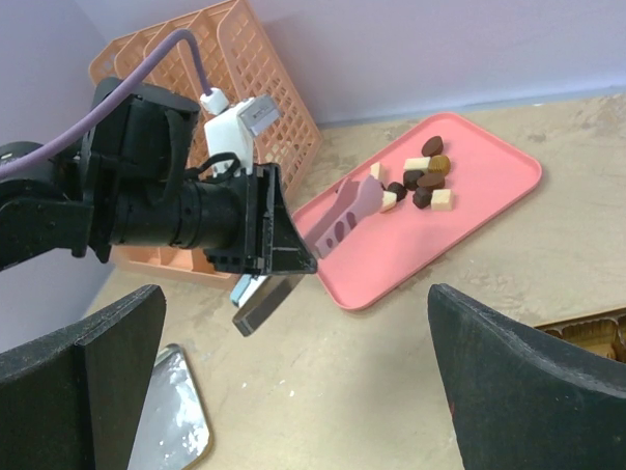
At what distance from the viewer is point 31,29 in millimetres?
762

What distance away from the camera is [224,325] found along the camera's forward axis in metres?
0.637

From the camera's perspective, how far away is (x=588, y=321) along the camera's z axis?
38.4cm

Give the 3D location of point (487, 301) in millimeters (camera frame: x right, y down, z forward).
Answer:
(189, 72, 491)

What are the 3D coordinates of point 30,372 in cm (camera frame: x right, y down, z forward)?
(-4.9, 2.4, 7.5)

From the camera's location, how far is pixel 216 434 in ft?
1.755

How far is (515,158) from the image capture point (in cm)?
58.7

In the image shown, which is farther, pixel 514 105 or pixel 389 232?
pixel 514 105

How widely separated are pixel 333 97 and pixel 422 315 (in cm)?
44.5

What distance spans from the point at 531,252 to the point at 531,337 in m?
0.451

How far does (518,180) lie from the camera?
0.566 meters

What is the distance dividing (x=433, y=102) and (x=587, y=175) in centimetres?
27.7

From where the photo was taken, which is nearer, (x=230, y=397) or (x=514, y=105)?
(x=230, y=397)

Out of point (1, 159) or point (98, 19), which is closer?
point (1, 159)

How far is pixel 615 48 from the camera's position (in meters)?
0.577

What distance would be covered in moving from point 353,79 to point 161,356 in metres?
0.531

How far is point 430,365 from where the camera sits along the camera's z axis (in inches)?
18.68

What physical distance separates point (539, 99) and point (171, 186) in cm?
55.5

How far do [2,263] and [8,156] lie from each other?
72 millimetres

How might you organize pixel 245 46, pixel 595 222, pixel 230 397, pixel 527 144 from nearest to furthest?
1. pixel 595 222
2. pixel 230 397
3. pixel 527 144
4. pixel 245 46

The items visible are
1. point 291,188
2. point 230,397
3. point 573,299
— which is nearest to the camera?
point 573,299

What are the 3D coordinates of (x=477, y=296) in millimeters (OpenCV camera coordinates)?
(181, 68, 500)

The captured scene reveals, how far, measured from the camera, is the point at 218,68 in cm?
73.2
